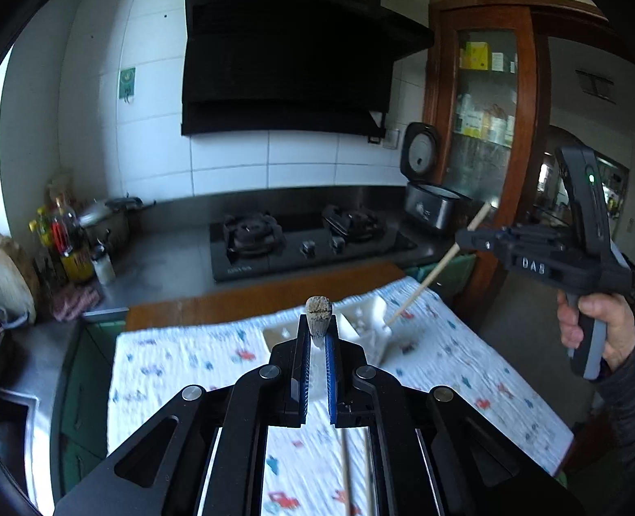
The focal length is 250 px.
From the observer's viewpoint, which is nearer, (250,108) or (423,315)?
(423,315)

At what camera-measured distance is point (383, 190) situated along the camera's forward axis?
1.29 meters

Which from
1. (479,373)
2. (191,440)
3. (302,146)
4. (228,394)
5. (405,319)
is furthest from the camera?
(302,146)

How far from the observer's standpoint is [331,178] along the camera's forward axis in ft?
3.83

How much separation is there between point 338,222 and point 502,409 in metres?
0.85

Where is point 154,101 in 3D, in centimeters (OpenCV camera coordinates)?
(-63.6, -61.1, 67.9)

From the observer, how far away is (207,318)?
51.6 centimetres

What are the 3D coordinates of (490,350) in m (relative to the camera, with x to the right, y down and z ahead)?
(0.399, 0.213, 0.450)

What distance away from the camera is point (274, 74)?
0.75 meters

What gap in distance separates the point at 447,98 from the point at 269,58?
925 mm

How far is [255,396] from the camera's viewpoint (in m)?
0.07

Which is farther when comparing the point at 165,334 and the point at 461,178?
the point at 461,178

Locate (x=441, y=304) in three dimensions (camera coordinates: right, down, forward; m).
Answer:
(0.331, 0.124, 0.605)

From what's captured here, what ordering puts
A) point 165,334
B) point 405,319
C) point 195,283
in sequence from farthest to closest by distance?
point 195,283
point 405,319
point 165,334

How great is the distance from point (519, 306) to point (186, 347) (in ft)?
7.40

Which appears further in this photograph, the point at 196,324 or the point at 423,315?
the point at 423,315

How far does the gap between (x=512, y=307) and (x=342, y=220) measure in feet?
5.44

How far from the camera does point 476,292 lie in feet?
3.54

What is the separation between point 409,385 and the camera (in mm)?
391

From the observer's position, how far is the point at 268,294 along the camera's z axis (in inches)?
24.12

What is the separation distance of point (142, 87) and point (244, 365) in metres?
1.04

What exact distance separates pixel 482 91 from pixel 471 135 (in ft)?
0.86

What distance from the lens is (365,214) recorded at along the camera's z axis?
1043mm
